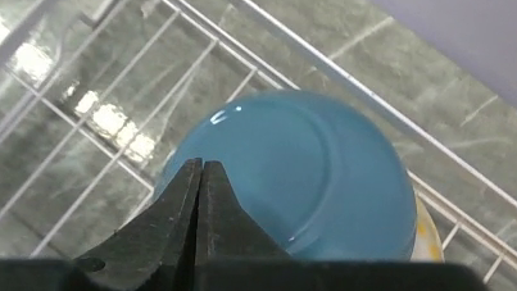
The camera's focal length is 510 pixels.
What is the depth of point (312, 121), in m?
0.20
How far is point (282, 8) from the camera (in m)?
0.32
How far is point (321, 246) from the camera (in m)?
0.18
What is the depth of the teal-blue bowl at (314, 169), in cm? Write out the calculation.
Physical size ~ 9.6 cm
Edge pixels: (197, 125), (416, 223)
Size in the image = sqrt((416 - 197)**2 + (223 - 125)**2) = 240 px
Depth = focal length * physical size / size in the image = 510 * 9.6 / 240 = 20.4 cm
